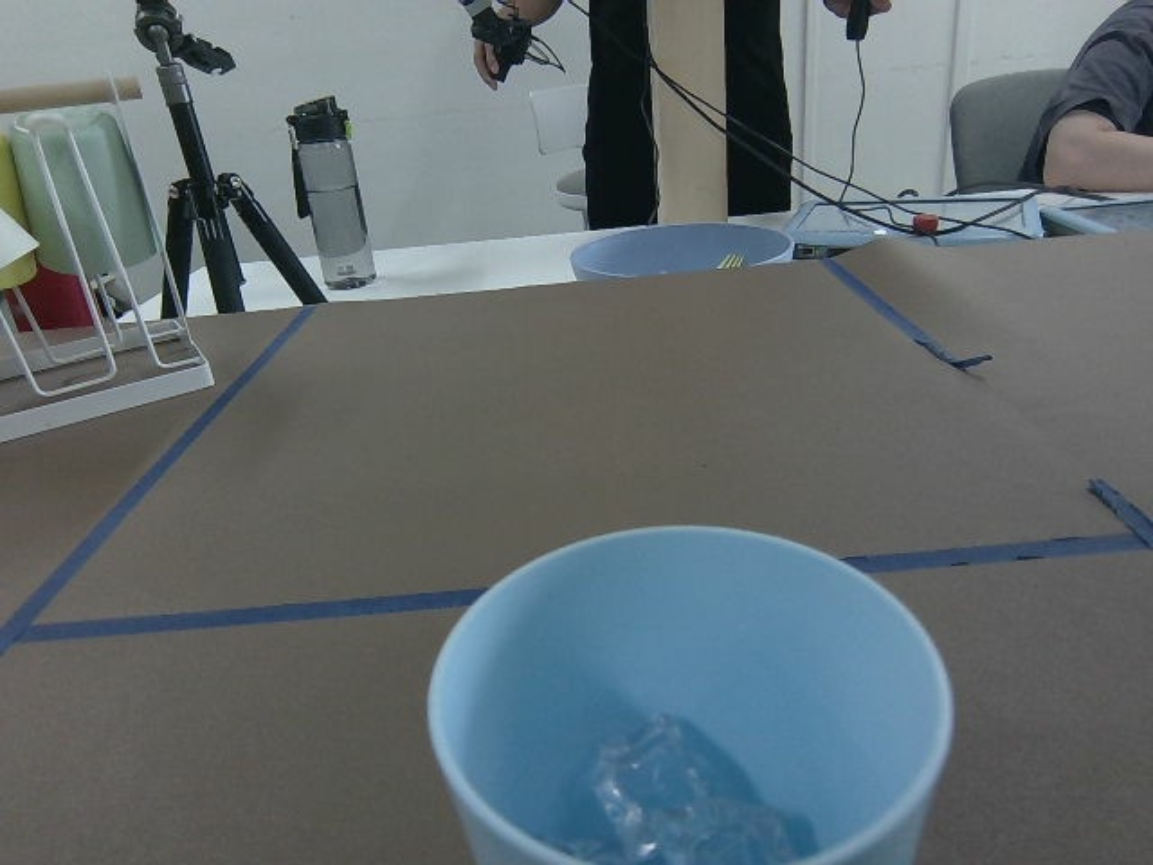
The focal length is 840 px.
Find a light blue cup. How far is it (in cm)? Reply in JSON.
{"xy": [746, 635], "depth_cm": 15.8}
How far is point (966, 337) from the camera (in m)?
0.47
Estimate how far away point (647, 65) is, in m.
1.25
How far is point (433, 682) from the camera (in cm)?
13.4
